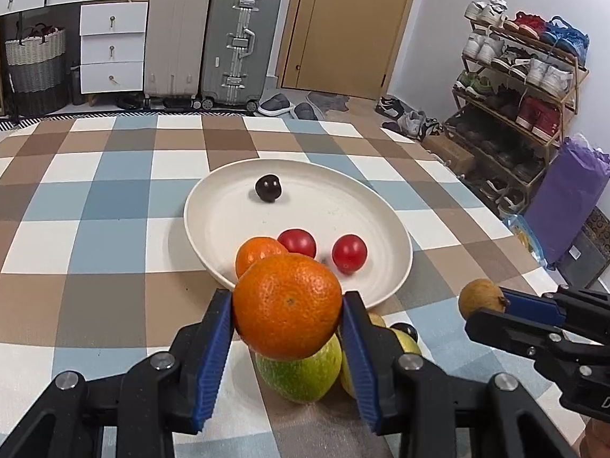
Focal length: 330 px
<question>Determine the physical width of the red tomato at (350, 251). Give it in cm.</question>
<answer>3.3</answer>
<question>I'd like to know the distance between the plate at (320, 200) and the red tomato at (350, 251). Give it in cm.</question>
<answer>11.3</answer>
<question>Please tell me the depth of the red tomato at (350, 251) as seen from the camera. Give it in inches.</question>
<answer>11.5</answer>
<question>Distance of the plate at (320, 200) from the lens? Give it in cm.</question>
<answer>39.2</answer>
